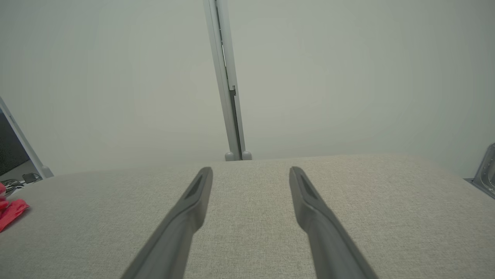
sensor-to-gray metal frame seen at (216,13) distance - 597 mm
